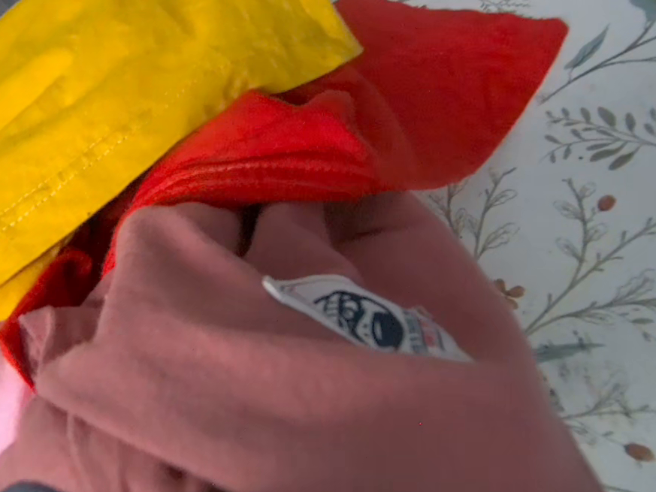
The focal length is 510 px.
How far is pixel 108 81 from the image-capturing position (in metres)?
0.20

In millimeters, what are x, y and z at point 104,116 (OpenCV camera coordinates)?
(-90, -50, 191)

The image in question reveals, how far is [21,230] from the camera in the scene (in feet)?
0.56

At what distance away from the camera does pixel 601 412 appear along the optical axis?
0.25 meters

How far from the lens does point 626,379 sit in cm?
25.5

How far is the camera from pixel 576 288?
27.1 cm

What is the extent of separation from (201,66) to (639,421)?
0.700 feet

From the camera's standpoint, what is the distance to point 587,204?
0.932 feet

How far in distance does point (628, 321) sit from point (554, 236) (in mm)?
42

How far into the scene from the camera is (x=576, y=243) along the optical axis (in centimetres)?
27.8

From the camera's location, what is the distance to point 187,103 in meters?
0.19

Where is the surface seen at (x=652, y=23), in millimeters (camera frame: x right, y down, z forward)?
(148, -103, 312)

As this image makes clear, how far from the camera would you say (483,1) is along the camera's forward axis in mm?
338

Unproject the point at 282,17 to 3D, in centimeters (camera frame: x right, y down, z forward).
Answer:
(-2.0, -9.0, 21.5)
